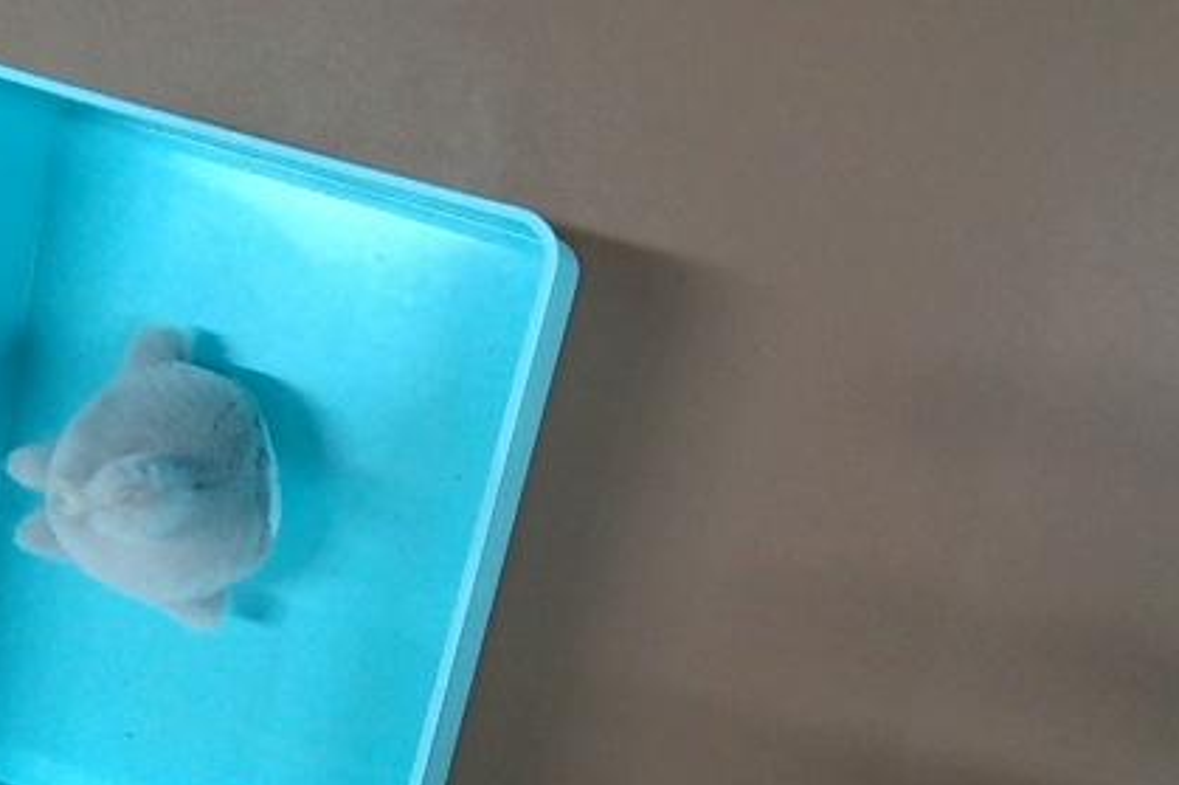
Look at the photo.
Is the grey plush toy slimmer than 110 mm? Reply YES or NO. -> YES
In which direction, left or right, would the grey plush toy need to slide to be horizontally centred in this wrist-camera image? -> right
